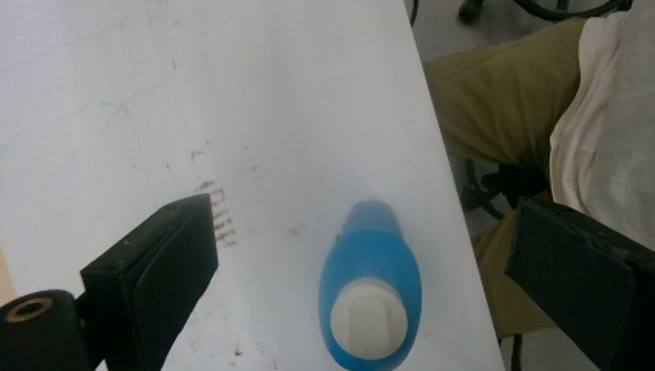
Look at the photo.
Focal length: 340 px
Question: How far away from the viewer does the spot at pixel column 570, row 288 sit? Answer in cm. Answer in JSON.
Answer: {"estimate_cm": 7.4}

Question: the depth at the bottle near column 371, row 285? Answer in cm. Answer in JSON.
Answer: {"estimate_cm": 14.5}

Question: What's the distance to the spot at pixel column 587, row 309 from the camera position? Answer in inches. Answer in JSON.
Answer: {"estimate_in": 2.7}

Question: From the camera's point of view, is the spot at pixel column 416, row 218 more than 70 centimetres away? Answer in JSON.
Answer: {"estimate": false}

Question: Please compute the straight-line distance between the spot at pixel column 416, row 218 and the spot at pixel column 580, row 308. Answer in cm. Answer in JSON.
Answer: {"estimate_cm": 25.5}

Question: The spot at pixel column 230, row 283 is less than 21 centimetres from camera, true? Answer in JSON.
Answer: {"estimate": false}

